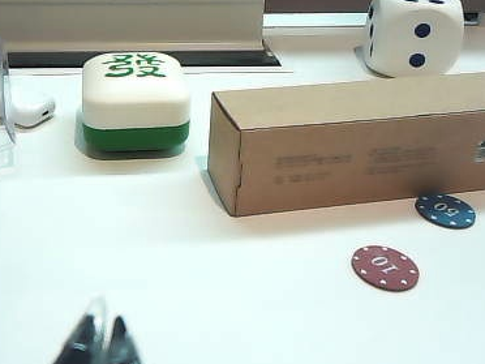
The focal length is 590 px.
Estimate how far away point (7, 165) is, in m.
0.462
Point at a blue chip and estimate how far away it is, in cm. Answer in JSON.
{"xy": [447, 212], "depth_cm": 41.2}
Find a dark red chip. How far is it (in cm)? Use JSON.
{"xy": [380, 265], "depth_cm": 36.1}
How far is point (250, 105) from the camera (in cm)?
41.2
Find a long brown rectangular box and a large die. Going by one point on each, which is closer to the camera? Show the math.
Long brown rectangular box: at (291, 148), depth ≈ 39.2 cm
Large die: at (412, 37), depth ≈ 60.6 cm
Depths: 39.2 < 60.6
Closer to the camera: long brown rectangular box
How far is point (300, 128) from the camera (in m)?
0.388
